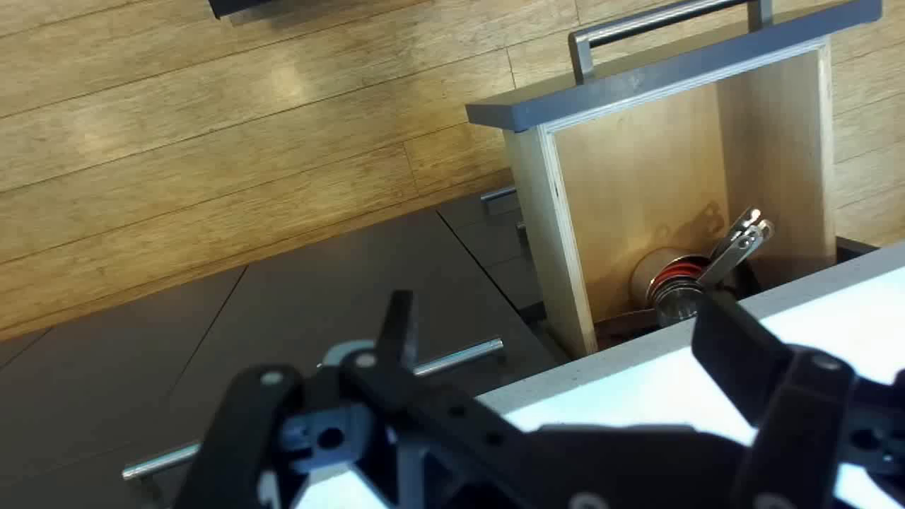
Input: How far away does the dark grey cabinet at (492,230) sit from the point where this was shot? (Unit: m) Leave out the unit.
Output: 0.886
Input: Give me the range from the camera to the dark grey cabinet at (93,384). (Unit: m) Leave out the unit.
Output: 0.710
